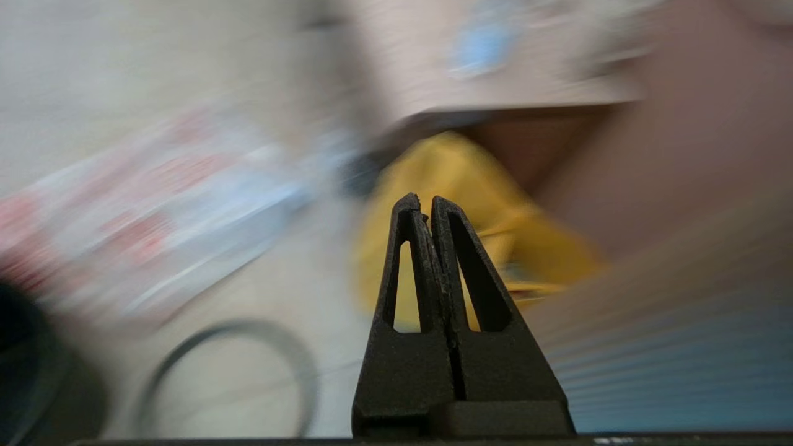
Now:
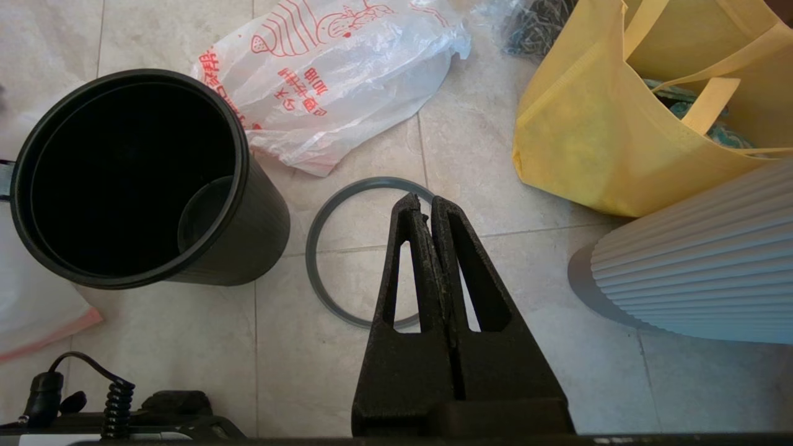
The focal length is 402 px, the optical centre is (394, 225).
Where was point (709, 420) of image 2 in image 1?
out of view
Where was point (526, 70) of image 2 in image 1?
[357, 211]
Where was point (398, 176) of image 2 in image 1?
[247, 317]
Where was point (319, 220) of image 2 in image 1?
[156, 380]
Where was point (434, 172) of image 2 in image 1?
[282, 311]
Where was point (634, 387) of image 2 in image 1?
out of view
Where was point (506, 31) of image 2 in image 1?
[338, 179]
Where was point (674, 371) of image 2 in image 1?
out of view
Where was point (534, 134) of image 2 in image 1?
[369, 271]
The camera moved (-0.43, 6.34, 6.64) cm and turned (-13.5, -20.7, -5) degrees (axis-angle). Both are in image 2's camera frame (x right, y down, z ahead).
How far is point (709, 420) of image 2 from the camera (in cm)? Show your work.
Same point in image 1: out of view, so can't triangulate
Estimated depth ≈ 59.3 cm
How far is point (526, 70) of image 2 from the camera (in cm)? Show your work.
Same point in image 1: (357, 211)
Lens distortion: small
With the camera's turn undone = (357, 211) rotated by (13.5, 20.7, 5) degrees = (513, 114)
Disparity in y = 114 - 70 = 44 px
Pixels from centre = 114 - 225 = -111 px
Depth = (focal length * move down - pixels from centre * move ahead) / disparity = (402 * 6.34 - (-111) * 6.64) / 44 = (2548.68 - (-737.04)) / 44 = 3285.72 / 44 = 74.7 cm
